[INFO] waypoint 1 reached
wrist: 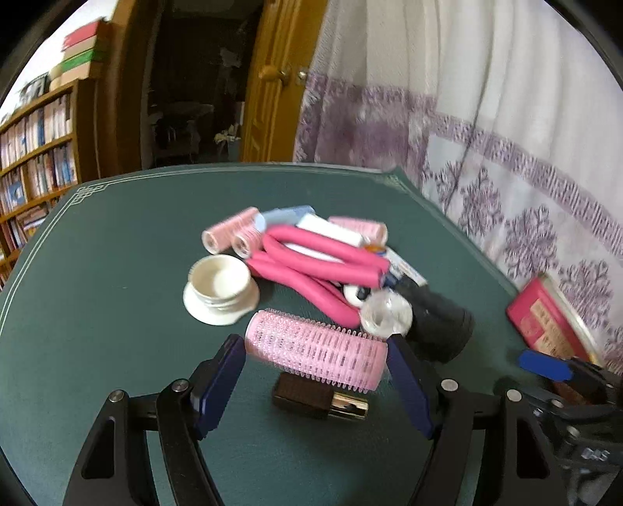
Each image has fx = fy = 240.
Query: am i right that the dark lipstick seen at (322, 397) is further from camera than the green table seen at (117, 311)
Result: no
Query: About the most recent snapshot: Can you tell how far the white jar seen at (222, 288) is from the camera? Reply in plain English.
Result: I'd estimate 7.5 inches.
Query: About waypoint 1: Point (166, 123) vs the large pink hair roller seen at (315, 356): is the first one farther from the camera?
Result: yes
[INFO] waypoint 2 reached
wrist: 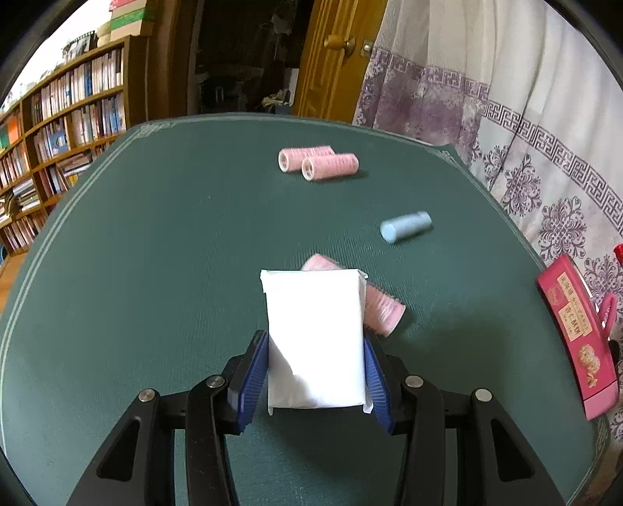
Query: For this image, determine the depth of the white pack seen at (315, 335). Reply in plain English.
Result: Depth: 4.4 inches.
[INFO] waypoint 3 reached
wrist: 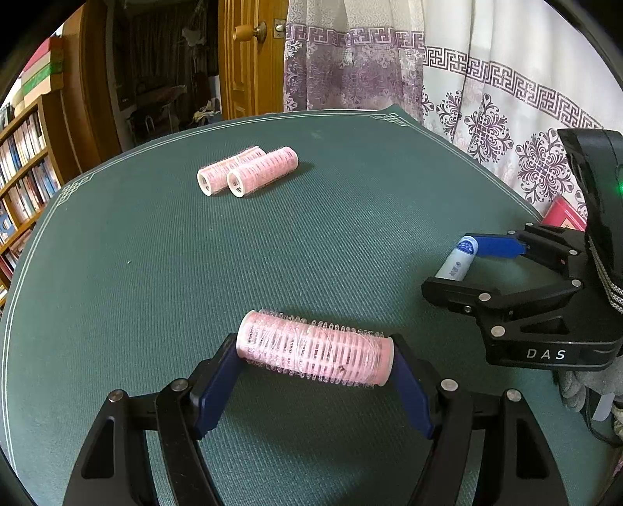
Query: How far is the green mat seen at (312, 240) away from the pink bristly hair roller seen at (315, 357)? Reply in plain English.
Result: Roughly 3.8 inches in a straight line.
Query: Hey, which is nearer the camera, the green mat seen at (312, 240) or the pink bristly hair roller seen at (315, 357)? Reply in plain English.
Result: It's the pink bristly hair roller.
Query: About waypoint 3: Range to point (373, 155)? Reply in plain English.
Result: Estimated at 11.2 inches.
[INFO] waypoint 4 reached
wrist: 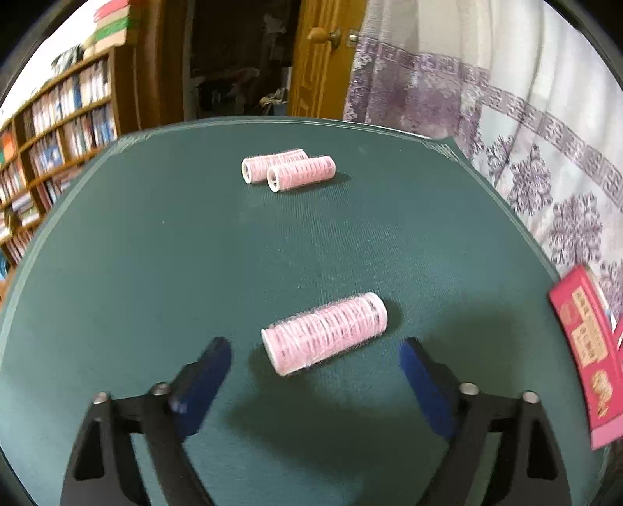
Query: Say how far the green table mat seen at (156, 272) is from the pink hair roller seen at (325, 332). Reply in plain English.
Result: approx 5.3 inches
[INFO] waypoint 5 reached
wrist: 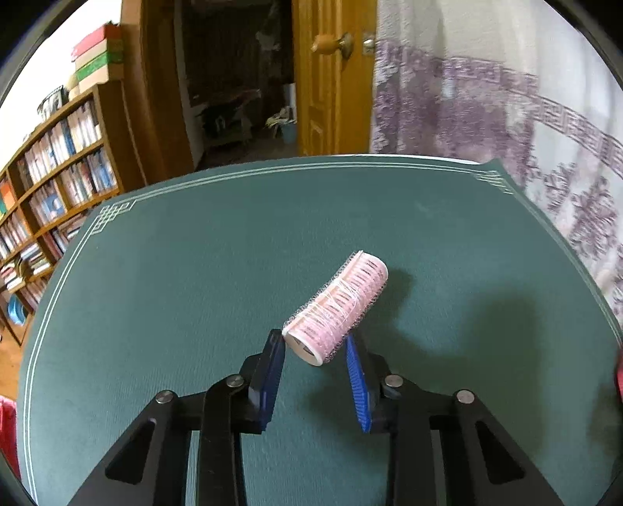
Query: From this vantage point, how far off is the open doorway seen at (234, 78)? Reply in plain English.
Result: It's roughly 86.5 inches from the lens.
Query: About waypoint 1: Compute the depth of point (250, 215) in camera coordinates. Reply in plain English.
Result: Roughly 9.7 inches from the viewpoint.
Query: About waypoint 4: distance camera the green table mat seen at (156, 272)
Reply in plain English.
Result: 6.1 inches, roughly.
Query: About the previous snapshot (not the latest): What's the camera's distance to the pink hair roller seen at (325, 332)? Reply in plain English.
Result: 4.9 inches.
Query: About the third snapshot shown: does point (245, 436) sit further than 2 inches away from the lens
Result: yes
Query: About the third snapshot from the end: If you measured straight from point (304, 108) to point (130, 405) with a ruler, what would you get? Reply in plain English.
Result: Approximately 24.6 inches.
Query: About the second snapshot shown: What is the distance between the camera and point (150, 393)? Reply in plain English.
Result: About 2.6 inches.
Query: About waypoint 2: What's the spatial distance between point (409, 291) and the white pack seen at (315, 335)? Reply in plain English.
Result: ~4.4 inches
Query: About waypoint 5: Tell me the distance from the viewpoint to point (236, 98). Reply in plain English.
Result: It's about 84.6 inches away.
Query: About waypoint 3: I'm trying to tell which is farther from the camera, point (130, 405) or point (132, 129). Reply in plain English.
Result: Point (132, 129), I'd say.
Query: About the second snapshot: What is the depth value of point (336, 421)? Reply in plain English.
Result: Estimated at 4.7 inches.
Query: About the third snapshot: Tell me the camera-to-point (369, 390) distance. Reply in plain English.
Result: It's about 4.4 inches away.
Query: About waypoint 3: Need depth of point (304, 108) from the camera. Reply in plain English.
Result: It's 19.2 inches away.
